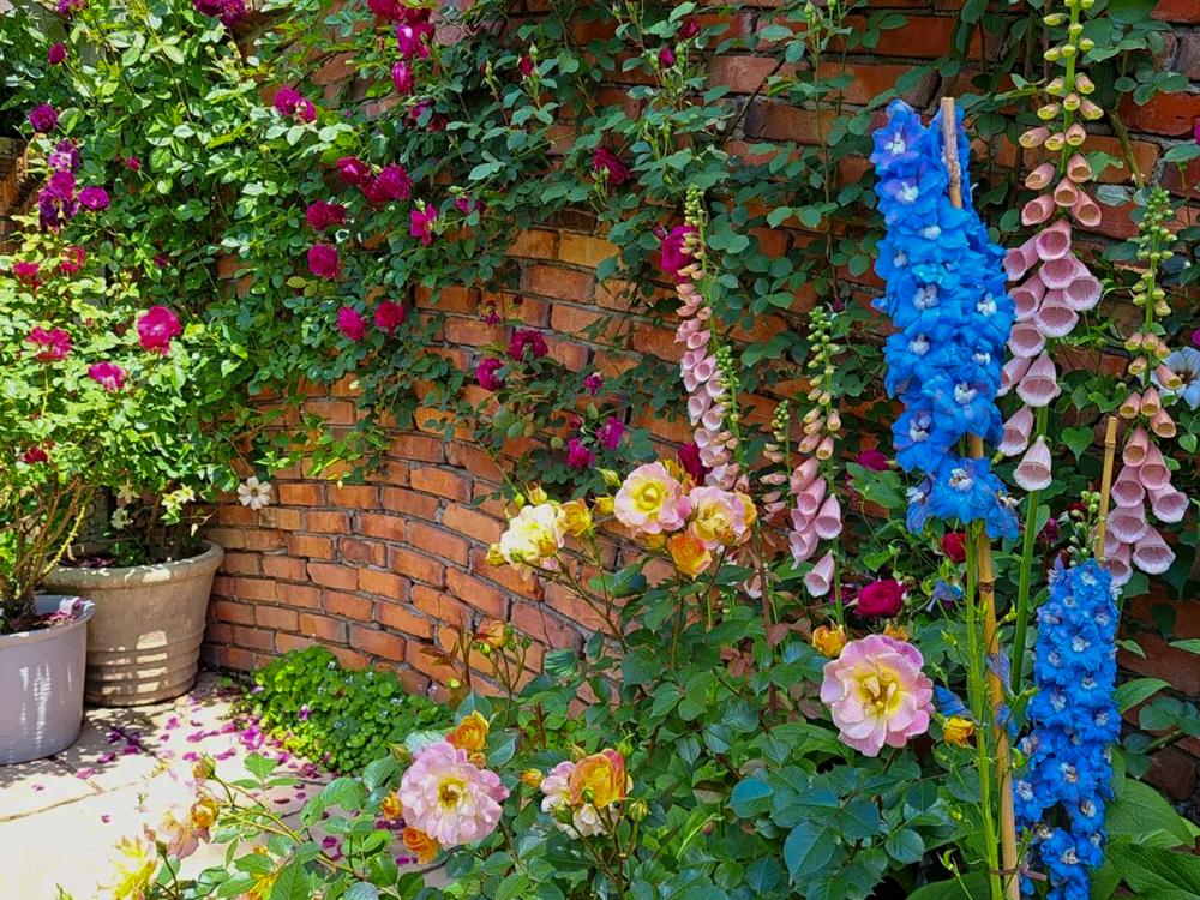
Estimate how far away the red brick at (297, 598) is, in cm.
282.0
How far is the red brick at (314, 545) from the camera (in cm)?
277.6
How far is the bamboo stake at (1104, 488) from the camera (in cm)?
105.7
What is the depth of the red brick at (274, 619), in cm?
288.7
